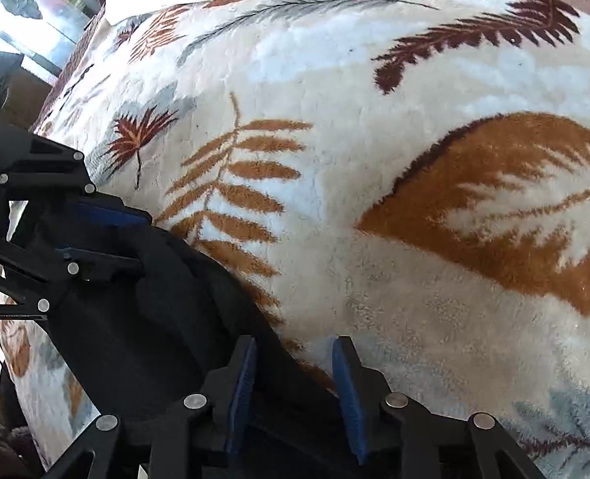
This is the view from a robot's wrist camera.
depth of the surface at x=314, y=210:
14cm
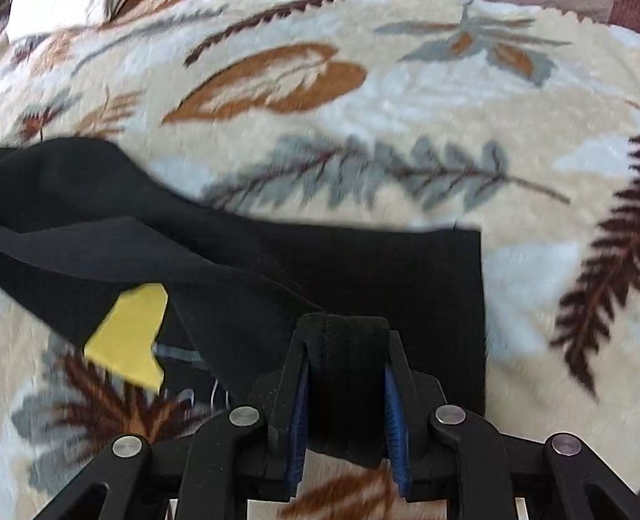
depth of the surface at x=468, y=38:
28cm
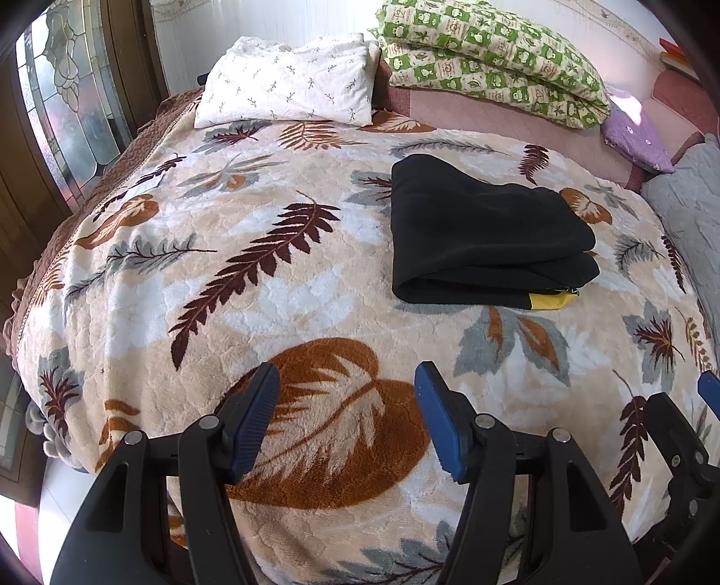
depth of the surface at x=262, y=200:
30cm
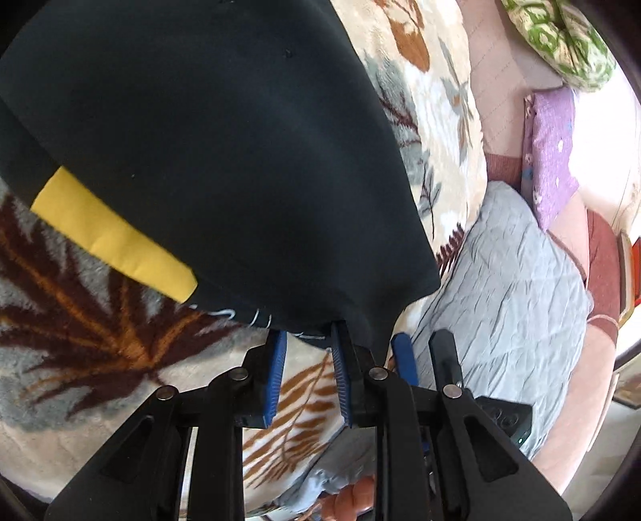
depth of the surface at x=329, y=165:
9cm
